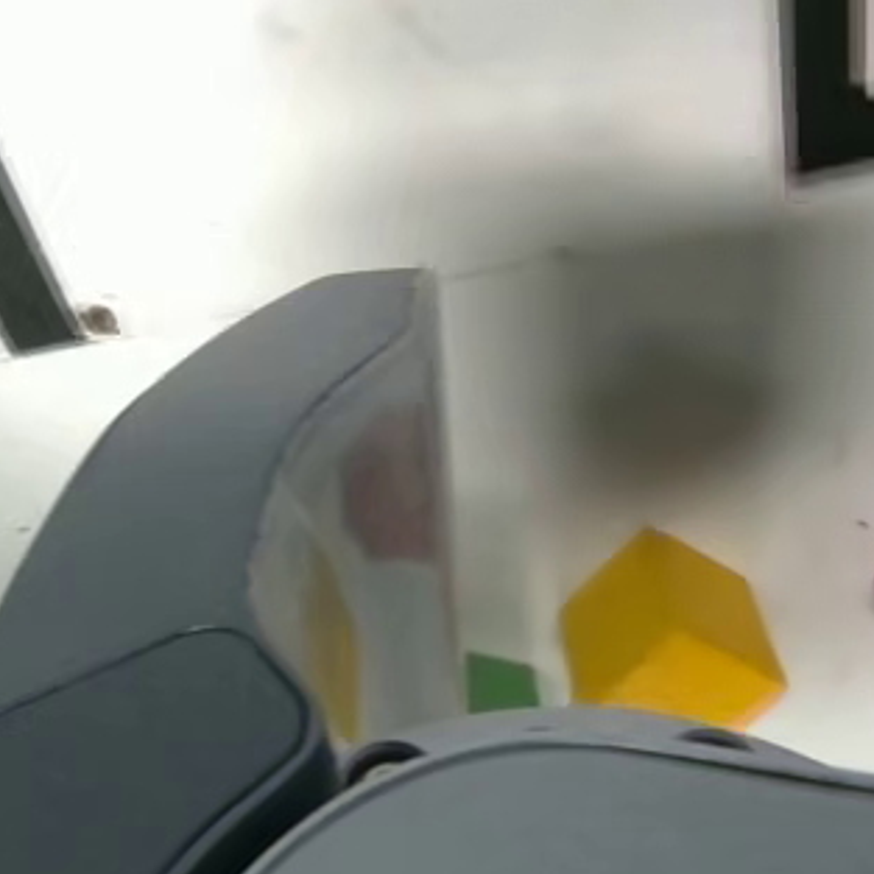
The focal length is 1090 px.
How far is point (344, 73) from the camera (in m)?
0.230
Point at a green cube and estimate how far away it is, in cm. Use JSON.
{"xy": [504, 679], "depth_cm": 32.3}
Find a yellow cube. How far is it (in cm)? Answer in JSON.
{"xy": [671, 624], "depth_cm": 27.3}
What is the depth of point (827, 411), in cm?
28.2
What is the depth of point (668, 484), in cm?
29.4
